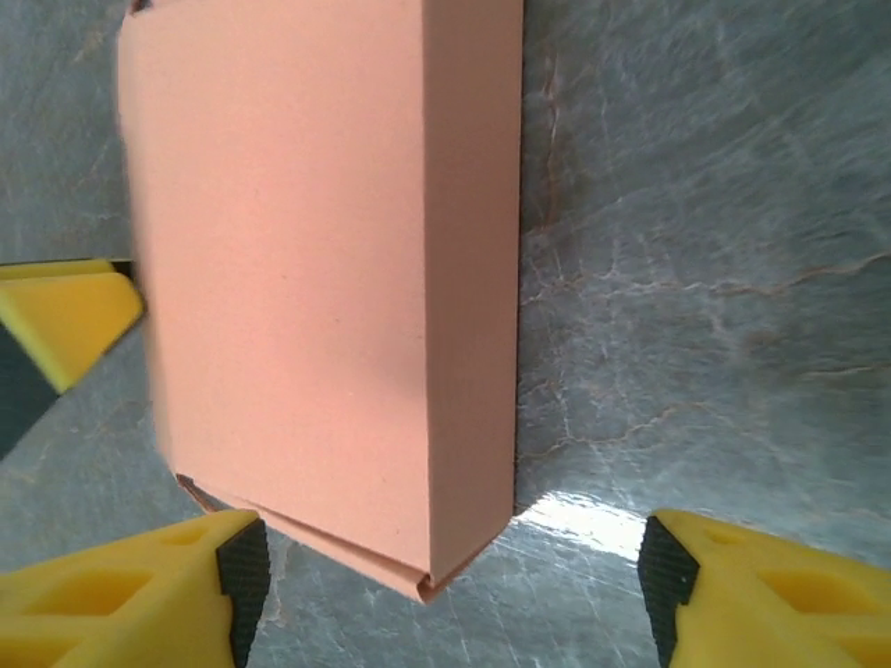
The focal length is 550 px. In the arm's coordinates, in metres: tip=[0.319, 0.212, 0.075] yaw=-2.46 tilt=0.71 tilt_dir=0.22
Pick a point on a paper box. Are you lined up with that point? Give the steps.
Paper box: pixel (323, 146)
Going straight down, the gripper lands at: (594, 436)
Error right in the image ~ -0.048 m
Error up in the image ~ 0.071 m
Image right, in the arm's axes = (cos(yaw), sin(yaw)) = (cos(-2.46), sin(-2.46)) = (-0.777, -0.630)
Image up, in the arm's axes = (-sin(yaw), cos(yaw)) = (0.630, -0.777)
Move = error right * image right + error up * image up = -0.048 * (-0.777, -0.630) + 0.071 * (0.630, -0.777) = (0.082, -0.025) m
Goal = tip + move = (0.319, 0.212) + (0.082, -0.025) = (0.401, 0.187) m
Distance to move = sqrt(0.082**2 + (-0.025)**2) = 0.086 m
Lined up (within 0.02 m)? 0.086 >= 0.02, so no
